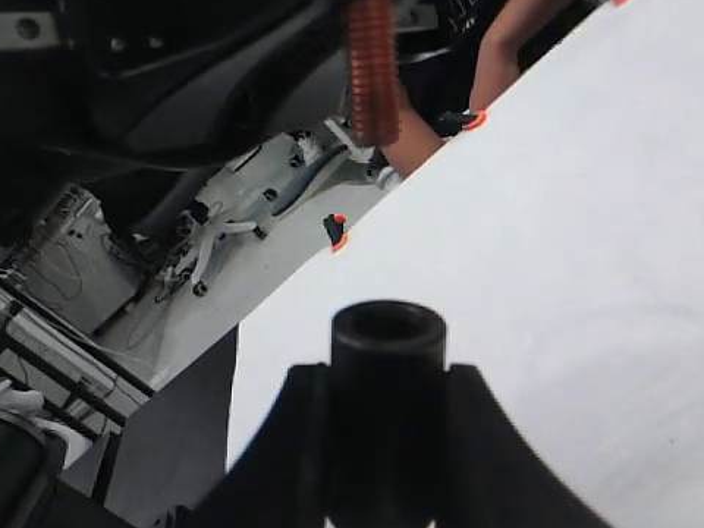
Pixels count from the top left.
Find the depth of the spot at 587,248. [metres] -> 0.413 m
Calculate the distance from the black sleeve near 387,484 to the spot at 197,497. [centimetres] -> 47.3 cm
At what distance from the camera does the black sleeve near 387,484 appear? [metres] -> 0.106 m
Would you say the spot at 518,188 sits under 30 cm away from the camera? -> no
